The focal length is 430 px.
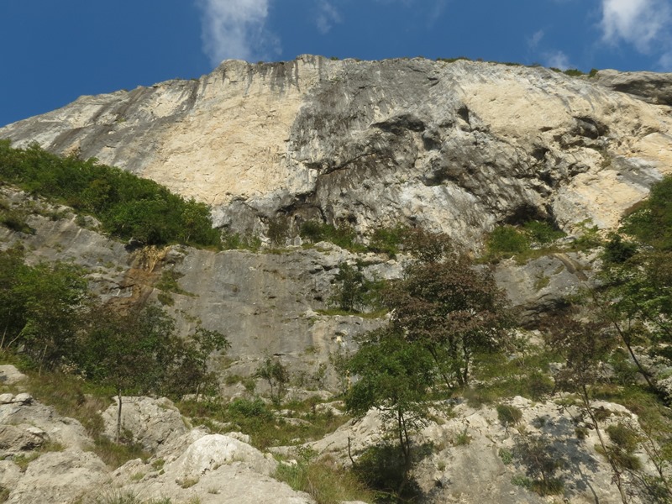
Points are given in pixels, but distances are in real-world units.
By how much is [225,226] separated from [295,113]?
50.5 ft

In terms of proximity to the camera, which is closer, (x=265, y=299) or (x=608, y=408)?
(x=608, y=408)

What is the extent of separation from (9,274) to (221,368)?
9.41 m

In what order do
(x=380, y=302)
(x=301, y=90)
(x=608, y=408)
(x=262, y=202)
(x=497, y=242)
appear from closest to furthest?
(x=608, y=408), (x=380, y=302), (x=497, y=242), (x=262, y=202), (x=301, y=90)

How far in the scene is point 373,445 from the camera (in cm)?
1123

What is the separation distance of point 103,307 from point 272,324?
8432 mm

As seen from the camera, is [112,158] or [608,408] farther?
[112,158]

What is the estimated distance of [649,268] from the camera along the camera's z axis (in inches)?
454

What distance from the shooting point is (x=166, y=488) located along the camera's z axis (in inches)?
243

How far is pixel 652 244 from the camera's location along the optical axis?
23.0 metres

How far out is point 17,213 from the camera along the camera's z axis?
25578 mm

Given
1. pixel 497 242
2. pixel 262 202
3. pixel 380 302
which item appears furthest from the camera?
pixel 262 202

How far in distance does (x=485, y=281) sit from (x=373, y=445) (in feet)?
23.9

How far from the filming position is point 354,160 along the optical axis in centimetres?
3731

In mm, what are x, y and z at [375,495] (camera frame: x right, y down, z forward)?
(880, 5366, 9414)

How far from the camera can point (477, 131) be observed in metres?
35.3

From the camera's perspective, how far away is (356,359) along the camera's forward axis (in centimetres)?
1095

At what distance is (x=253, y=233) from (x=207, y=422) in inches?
831

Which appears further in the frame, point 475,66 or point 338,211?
point 475,66

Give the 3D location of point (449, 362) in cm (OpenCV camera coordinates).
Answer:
(373, 362, 1400)

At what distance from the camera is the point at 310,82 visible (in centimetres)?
4634

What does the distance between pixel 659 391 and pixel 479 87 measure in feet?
108

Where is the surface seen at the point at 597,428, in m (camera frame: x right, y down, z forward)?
(5.88, 3.98, 9.59)
